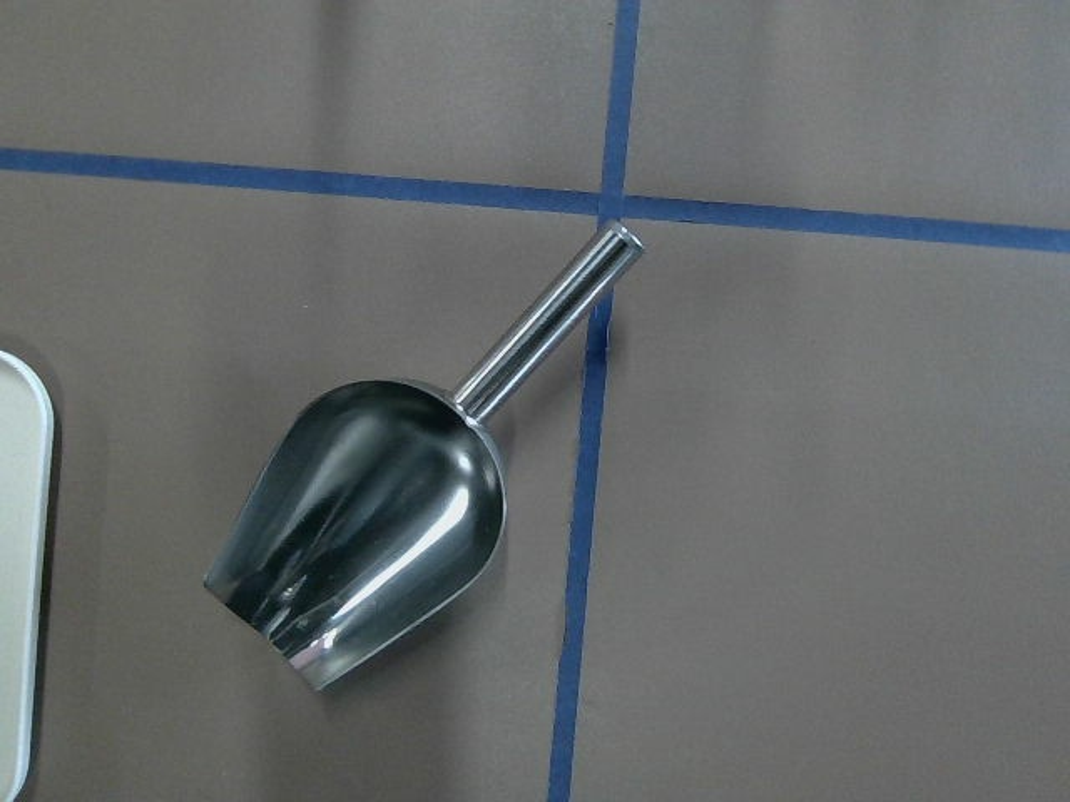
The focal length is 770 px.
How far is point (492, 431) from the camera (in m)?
0.349
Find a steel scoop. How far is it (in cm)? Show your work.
Location: (370, 527)
Endpoints: (261, 632), (632, 233)
Span in the image = √((632 - 261)² + (632 - 233)²) = 545 px
Physical span ≈ 23.4 cm
Distance from the camera = focal length · physical span / span in the image = 770 · 23.4 / 545 = 33.1 cm
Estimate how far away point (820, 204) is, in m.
0.342
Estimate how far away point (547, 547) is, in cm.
35.0
